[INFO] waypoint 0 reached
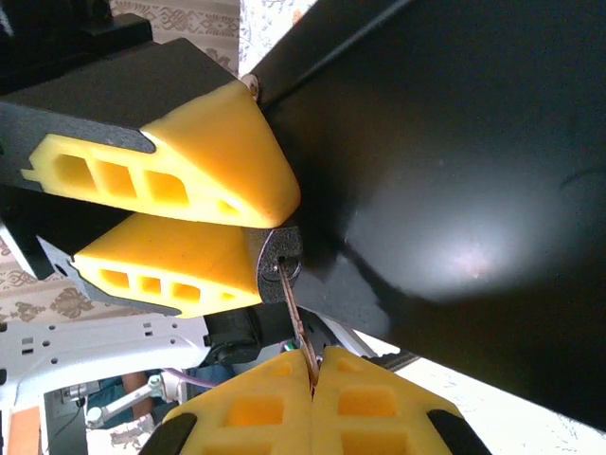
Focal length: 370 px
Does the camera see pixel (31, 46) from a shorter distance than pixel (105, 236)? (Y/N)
Y
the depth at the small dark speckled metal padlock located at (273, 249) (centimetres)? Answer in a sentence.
The estimated depth of the small dark speckled metal padlock located at (273, 249) from the camera is 9.8 cm.
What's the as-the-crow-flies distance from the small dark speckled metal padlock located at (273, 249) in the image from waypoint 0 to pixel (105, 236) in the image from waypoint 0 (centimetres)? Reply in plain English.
Straight-line distance, the small dark speckled metal padlock located at (273, 249) in the image from waypoint 0 to pixel (105, 236) in the image from waypoint 0: 6.3 cm.
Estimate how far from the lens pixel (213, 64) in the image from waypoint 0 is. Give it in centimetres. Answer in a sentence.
The distance between the lens and pixel (213, 64) in the image from waypoint 0 is 10.4 cm.
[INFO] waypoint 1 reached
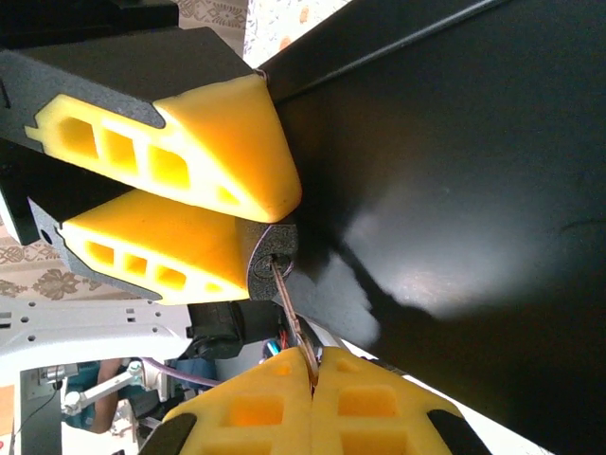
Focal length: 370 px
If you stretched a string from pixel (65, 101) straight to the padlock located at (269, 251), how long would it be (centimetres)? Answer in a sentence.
A string stretched from pixel (65, 101) to the padlock located at (269, 251) would measure 5.9 cm.
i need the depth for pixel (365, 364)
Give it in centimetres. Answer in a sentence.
The depth of pixel (365, 364) is 8.2 cm.
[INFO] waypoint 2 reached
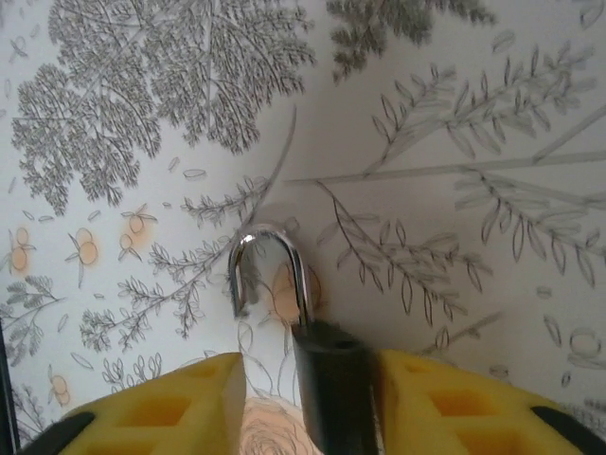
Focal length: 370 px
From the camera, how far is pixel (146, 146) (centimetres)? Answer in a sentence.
The range from the camera to pixel (146, 146) is 13.2 cm.
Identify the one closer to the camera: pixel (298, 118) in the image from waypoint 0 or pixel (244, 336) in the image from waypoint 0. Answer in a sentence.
Depth-wise, of pixel (298, 118) in the image from waypoint 0 and pixel (244, 336) in the image from waypoint 0, the nearer is pixel (298, 118) in the image from waypoint 0.
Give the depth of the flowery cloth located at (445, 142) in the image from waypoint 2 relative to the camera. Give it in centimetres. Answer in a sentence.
The flowery cloth located at (445, 142) in the image from waypoint 2 is at a depth of 9.2 cm.
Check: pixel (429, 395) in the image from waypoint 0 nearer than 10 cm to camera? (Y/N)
Y
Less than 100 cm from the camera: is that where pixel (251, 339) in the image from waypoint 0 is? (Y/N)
Y
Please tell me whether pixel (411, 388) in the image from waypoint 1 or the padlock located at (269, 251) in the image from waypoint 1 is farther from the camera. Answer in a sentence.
Of the pair pixel (411, 388) in the image from waypoint 1 and the padlock located at (269, 251) in the image from waypoint 1, the one farther out is the padlock located at (269, 251) in the image from waypoint 1.
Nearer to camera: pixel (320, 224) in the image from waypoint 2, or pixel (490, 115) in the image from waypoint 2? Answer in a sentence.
Between pixel (320, 224) in the image from waypoint 2 and pixel (490, 115) in the image from waypoint 2, the one that comes first in depth is pixel (490, 115) in the image from waypoint 2.
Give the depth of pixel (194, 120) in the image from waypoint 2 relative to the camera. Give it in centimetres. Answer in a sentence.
Pixel (194, 120) in the image from waypoint 2 appears at a camera distance of 12.3 cm.
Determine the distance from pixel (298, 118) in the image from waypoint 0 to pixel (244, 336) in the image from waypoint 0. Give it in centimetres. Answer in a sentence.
Measured in 3D, the distance from pixel (298, 118) in the image from waypoint 0 to pixel (244, 336) in the image from waypoint 0 is 39.0 cm.
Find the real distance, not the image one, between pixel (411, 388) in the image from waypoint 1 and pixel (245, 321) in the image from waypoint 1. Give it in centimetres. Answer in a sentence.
In the real scene, pixel (411, 388) in the image from waypoint 1 and pixel (245, 321) in the image from waypoint 1 are separated by 43.8 cm, point to point.
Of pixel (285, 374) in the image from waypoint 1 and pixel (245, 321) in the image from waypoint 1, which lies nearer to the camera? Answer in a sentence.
Between pixel (285, 374) in the image from waypoint 1 and pixel (245, 321) in the image from waypoint 1, the one more in the foreground is pixel (285, 374) in the image from waypoint 1.
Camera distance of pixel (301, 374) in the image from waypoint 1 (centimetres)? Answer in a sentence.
Pixel (301, 374) in the image from waypoint 1 lies at roughly 7.7 cm from the camera.
